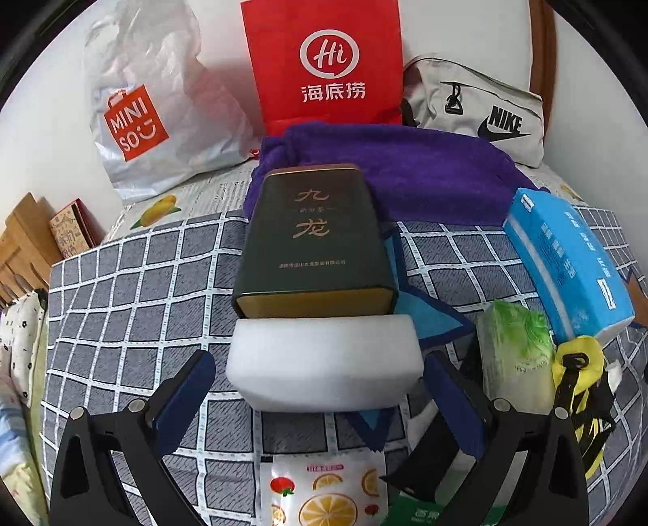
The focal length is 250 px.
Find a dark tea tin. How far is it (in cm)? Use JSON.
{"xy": [316, 238], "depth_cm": 12.5}
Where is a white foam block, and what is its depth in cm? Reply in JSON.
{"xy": [324, 360], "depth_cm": 9.4}
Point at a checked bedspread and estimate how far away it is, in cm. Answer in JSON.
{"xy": [134, 291], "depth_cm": 18.8}
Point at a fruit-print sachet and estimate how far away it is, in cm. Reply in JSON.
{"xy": [324, 494], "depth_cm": 8.9}
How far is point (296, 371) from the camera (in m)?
0.091
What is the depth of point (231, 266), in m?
0.194
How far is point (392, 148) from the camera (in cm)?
32.6
